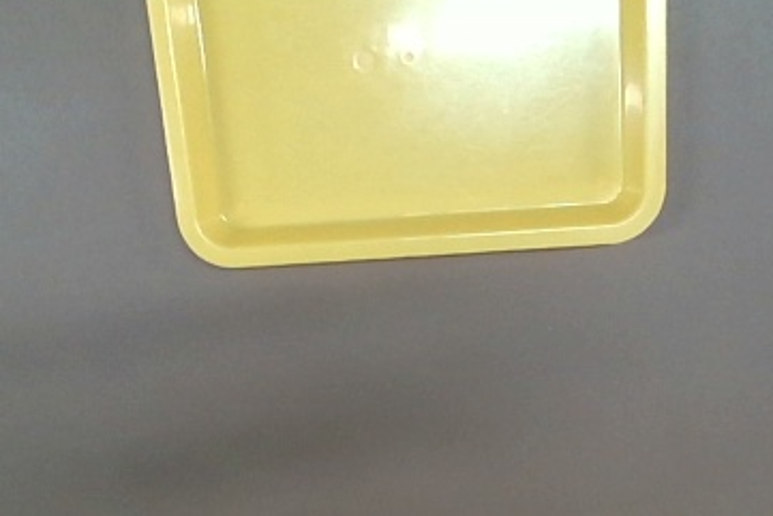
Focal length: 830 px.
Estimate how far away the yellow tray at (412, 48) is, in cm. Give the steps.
Actual size ≈ 33.1 cm
Edges: (155, 60), (665, 27)
Size in pixels = √((665 - 155)² + (60 - 27)²) = 511 px
Distance from the camera = focal length × actual size / size in pixels = 830 × 33.1 / 511 = 53.8 cm
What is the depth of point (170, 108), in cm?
55.4
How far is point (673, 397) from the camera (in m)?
0.609
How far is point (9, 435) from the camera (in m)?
0.650
